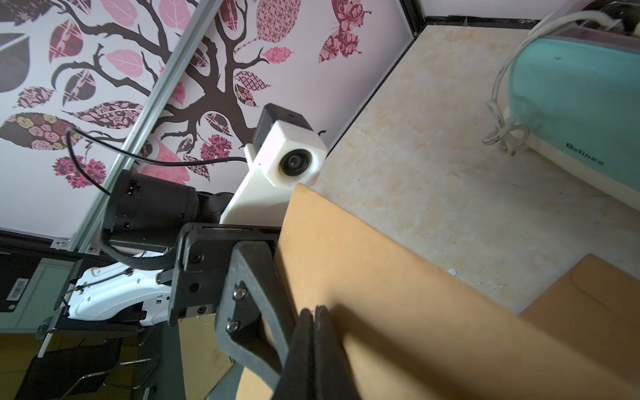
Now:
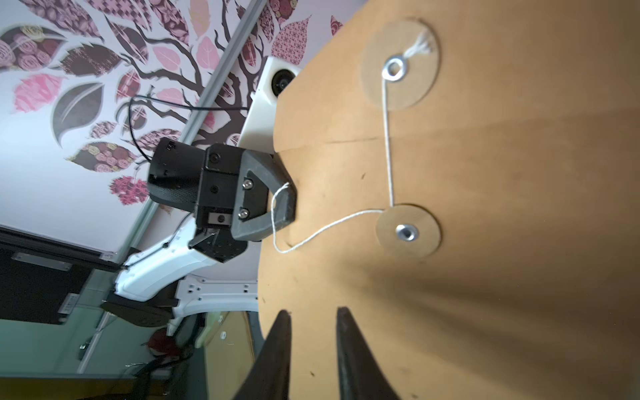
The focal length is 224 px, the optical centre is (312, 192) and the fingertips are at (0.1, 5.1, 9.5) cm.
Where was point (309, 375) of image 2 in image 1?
out of view
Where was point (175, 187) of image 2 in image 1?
[139, 239]
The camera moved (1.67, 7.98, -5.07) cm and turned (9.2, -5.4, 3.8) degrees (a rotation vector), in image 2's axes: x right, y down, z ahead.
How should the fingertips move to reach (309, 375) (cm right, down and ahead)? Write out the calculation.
Same point in image 1: out of view, so can't triangulate
Depth ≈ 12.1 cm
Right of the camera ≈ -0.1 cm
Down from the camera ≈ 9.2 cm
Offset = (right, down, depth) - fingertips = (-0.1, 9.2, 12.1) - (0.1, 5.1, 9.5) = (-0.2, 4.1, 2.6) cm
Is that point where the fingertips would close? no
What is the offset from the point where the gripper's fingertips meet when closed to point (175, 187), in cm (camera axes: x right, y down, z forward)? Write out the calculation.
Same point in image 1: (139, 239)
Lens distortion: small
Without the rotation = (139, 239) rotated by (-9.2, 5.4, -3.8) degrees = (167, 284)
Disparity in y = 284 - 187 = 97 px
Pixels from centre = 284 - 192 = 92 px
Depth = (focal length * move down - pixels from centre * move ahead) / disparity = (224 * 7.98 - 92 * (-5.07)) / 97 = (1787.52 - (-466.44)) / 97 = 2253.96 / 97 = 23.2 cm
Right of the camera = (x - centre x) * depth / focal length = (175 - 312) * 23.2 / 224 = -14.2 cm
Down from the camera = (y - centre y) * depth / focal length = (187 - 192) * 23.2 / 224 = -0.5 cm
Offset = (right, down, depth) - fingertips = (-14.2, -0.5, 23.2) - (0.1, 5.1, 9.5) = (-14.3, -5.6, 13.7) cm
Is that point where the fingertips would close? no
